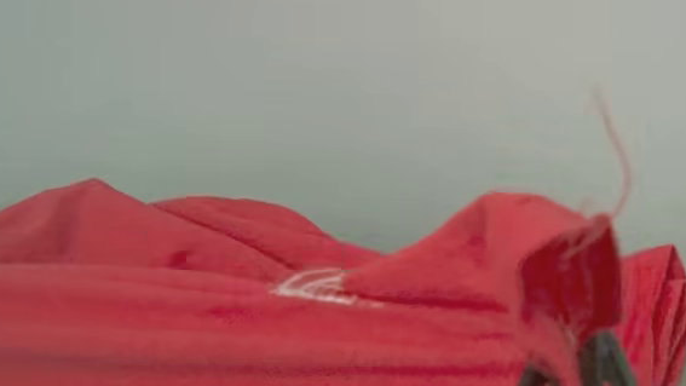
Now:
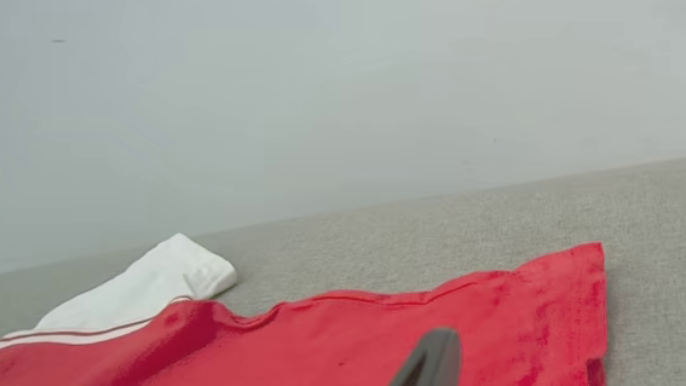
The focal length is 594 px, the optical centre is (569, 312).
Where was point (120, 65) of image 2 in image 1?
out of view
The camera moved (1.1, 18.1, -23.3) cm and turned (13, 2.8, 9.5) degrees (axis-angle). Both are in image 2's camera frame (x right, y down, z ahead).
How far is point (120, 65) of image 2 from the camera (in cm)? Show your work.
In image 1: out of view, so can't triangulate
Depth ≈ 61.4 cm
